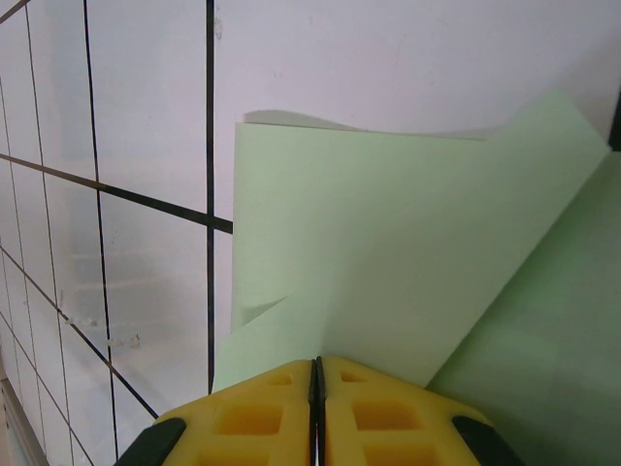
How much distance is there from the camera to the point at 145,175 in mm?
150

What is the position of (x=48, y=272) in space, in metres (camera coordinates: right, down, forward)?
(-0.194, 0.026, 0.282)

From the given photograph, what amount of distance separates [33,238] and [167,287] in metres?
0.222

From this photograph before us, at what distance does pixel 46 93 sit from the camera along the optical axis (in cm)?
22.7

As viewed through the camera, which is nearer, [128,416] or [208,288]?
[208,288]

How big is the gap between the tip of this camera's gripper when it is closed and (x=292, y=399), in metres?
0.025

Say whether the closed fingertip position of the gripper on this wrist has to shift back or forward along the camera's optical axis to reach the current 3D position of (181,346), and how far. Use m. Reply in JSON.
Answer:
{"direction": "forward", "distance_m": 0.055}

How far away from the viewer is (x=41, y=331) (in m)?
0.326

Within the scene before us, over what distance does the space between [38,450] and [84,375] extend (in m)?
0.270

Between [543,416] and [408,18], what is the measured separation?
7.2 cm

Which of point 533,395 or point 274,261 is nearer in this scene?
point 533,395

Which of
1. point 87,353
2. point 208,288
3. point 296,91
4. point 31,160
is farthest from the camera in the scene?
point 31,160

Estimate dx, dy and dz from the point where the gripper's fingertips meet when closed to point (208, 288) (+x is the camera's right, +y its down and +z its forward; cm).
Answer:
(-3.6, -1.7, 3.6)

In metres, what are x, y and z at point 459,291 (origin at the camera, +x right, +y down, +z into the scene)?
(0.027, 0.010, 0.069)

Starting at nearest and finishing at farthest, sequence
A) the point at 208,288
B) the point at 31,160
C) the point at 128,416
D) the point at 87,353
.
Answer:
the point at 208,288 < the point at 128,416 < the point at 87,353 < the point at 31,160

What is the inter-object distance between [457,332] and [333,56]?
0.201 ft

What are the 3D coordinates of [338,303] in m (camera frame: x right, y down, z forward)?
(0.006, 0.015, 0.089)

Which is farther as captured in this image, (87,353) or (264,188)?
(87,353)

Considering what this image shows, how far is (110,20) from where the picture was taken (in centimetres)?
15.4

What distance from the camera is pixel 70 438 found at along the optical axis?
0.305 m

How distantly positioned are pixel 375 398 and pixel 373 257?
27 millimetres

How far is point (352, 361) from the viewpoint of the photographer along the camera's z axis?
8.8 centimetres

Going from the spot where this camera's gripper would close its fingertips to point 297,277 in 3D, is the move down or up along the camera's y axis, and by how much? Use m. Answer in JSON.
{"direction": "up", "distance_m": 0.024}

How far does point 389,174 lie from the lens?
2.99 inches

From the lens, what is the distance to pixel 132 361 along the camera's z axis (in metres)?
0.187

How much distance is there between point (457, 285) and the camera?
0.227 ft

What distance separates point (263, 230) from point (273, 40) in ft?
0.157
